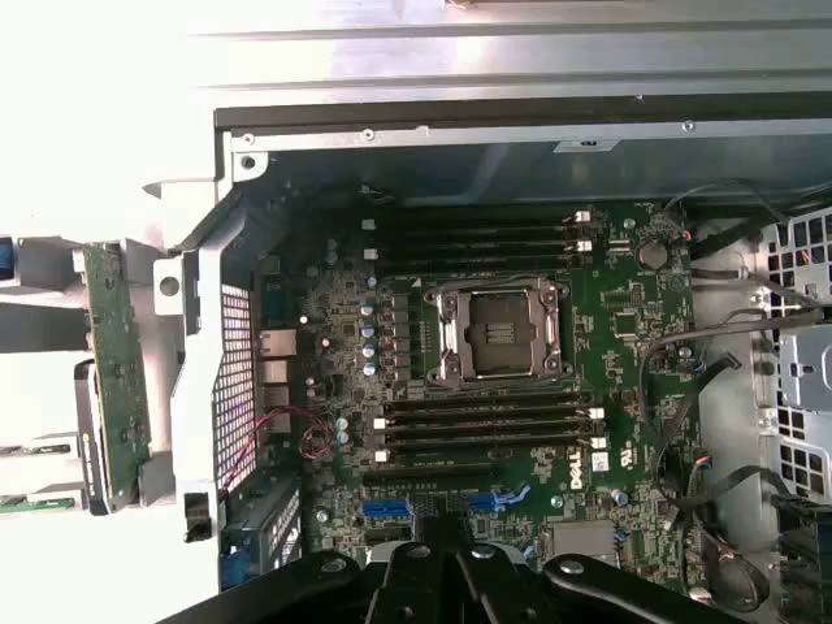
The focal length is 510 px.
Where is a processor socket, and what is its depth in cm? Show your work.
Position in the image: (498, 325)
Opposite edges: (441, 336), (558, 328)
Size in pixels = sqrt((558 - 441)**2 + (336 - 328)**2) = 117 px
Real size ~ 8.2 cm
Distance = focal length * real size / size in pixels = 510 * 8.2 / 117 = 35.7 cm
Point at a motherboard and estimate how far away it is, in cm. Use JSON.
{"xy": [455, 350], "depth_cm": 35.5}
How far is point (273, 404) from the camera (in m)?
0.341
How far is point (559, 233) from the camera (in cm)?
36.3
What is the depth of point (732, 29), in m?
0.391
